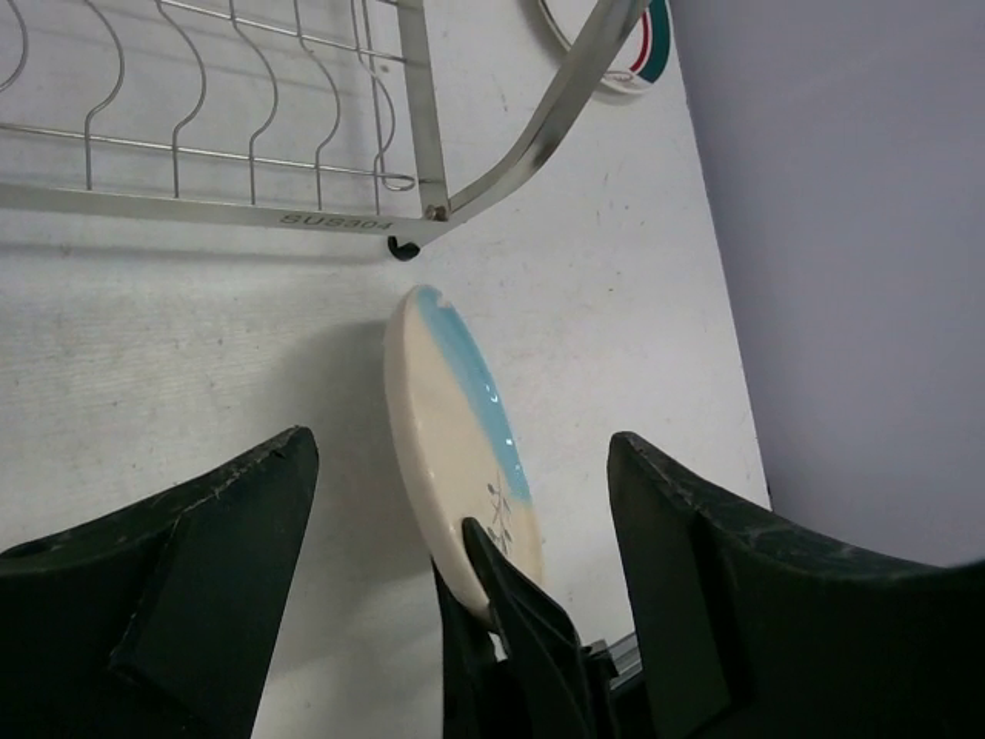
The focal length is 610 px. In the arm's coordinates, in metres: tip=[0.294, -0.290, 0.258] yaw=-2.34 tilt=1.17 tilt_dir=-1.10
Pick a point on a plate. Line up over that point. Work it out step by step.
Plate: at (453, 438)
Spot straight below the gripper: (209, 464)
Offset right in the image ≈ 0.092 m
Offset up in the image ≈ 0.013 m
Image right, in the arm's axes = (cos(yaw), sin(yaw)) = (cos(-2.34), sin(-2.34)) = (-0.696, -0.718)
Image up, in the arm's axes = (-sin(yaw), cos(yaw)) = (0.718, -0.696)
Move = offset right × image right + offset up × image up = 0.092 × (-0.696, -0.718) + 0.013 × (0.718, -0.696) = (-0.055, -0.075) m
Target = tip + move = (0.294, -0.290) + (-0.055, -0.075) = (0.239, -0.365) m
Length of the move = √((-0.055)² + (-0.075)²) = 0.093 m
Lined up before moving (within 0.02 m)? 0.093 ≥ 0.02, so no
